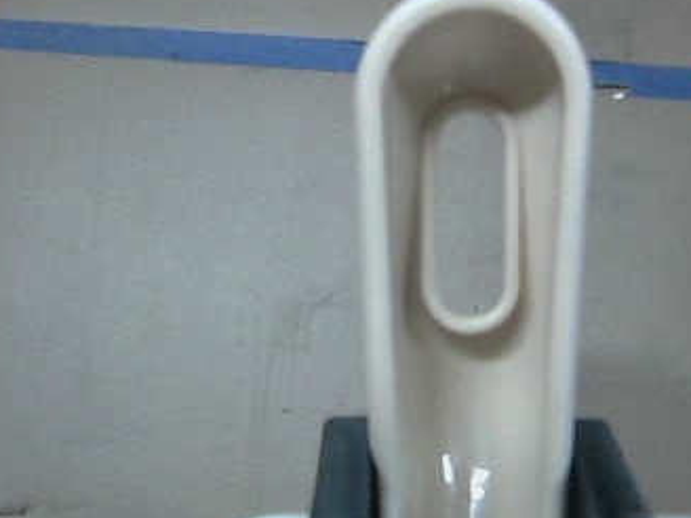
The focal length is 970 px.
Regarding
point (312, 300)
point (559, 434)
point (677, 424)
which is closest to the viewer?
point (559, 434)

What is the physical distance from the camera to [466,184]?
27.2 cm

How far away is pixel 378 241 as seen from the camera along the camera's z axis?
139 millimetres

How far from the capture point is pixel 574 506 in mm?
138

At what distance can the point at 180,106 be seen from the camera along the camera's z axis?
29.5 centimetres

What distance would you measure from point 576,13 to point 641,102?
0.033 meters

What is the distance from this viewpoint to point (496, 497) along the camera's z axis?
0.517 ft

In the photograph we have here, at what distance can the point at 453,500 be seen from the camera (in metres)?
0.160

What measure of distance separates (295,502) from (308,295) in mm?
56

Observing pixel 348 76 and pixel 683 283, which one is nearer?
pixel 683 283

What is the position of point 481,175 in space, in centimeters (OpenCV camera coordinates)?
(3.8, -2.3, 27.1)

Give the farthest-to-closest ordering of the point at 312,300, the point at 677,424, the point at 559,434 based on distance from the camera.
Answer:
the point at 312,300, the point at 677,424, the point at 559,434

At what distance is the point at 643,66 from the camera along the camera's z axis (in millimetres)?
272

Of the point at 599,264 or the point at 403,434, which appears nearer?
the point at 403,434

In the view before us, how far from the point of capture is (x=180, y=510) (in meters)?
0.264

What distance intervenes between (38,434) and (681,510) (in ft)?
0.570

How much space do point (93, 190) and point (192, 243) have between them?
35mm

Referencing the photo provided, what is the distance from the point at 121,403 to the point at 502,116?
6.02 inches

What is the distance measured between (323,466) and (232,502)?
135 millimetres

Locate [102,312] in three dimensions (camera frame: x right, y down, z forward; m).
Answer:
(-0.069, 0.015, 0.282)

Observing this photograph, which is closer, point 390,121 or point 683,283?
point 390,121

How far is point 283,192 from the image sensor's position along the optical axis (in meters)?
0.282

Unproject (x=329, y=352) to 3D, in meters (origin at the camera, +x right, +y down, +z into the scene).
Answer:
(-0.004, 0.026, 0.268)
